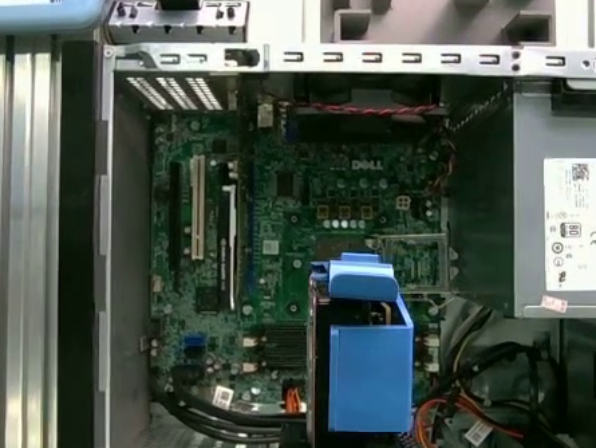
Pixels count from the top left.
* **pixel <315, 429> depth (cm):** 13.0
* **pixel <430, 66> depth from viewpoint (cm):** 29.4
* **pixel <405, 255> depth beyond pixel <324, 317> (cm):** 31.3
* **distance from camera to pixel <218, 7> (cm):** 34.5
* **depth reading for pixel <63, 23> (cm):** 44.7
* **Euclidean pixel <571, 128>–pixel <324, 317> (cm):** 24.7
